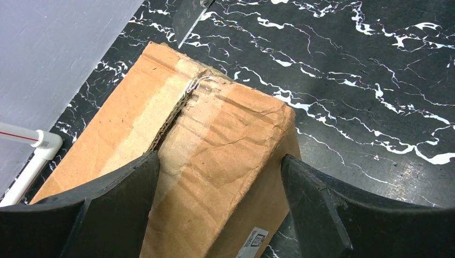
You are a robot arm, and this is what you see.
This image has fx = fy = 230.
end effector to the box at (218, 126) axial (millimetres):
7
